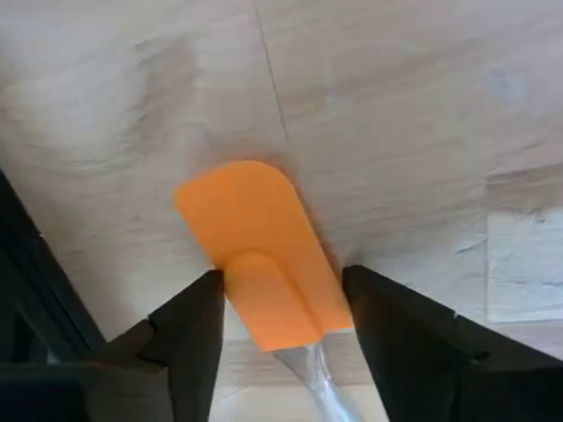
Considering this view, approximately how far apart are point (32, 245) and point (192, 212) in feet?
0.175

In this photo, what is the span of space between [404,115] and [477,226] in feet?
0.108

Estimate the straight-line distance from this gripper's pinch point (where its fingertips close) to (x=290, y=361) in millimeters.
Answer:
28

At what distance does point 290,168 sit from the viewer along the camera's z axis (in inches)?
3.43

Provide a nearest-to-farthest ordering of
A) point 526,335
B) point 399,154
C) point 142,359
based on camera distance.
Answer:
point 142,359 → point 399,154 → point 526,335

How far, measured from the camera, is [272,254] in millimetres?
92

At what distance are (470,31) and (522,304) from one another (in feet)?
0.229

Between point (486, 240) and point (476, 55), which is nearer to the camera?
point (476, 55)

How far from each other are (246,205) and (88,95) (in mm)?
44

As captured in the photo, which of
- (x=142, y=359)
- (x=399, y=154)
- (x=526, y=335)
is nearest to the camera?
(x=142, y=359)

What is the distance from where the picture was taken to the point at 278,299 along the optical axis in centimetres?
9.7

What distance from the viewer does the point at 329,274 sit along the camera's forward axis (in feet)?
0.310

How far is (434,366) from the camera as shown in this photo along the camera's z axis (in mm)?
68

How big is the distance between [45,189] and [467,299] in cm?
11.6

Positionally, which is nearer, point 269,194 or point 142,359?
point 142,359

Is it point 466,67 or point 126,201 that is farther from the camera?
point 126,201

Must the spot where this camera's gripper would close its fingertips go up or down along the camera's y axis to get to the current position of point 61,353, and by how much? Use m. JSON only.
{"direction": "down", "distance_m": 0.025}

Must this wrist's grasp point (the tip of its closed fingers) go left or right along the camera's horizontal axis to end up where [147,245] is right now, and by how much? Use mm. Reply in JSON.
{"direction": "left", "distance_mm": 38}

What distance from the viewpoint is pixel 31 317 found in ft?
0.346

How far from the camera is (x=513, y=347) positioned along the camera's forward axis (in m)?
0.064

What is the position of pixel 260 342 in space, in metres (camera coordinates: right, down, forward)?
(-0.006, 0.037, 0.107)

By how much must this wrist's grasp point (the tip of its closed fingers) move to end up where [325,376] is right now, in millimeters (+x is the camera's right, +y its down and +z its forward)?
(13, 34, 14)

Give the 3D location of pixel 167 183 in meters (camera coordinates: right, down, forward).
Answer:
(-0.028, -0.007, 0.092)

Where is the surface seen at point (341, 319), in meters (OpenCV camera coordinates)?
(0.016, 0.029, 0.102)

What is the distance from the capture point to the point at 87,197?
0.097 m

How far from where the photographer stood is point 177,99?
81 mm
